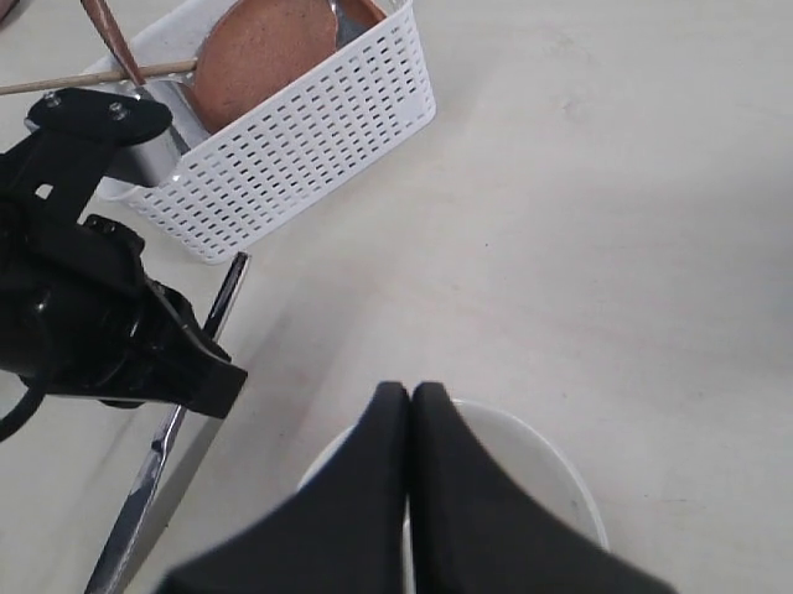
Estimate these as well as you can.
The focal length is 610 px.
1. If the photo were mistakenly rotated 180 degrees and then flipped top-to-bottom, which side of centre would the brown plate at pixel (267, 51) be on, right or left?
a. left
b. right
b
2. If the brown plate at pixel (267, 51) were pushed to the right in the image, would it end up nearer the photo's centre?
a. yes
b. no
a
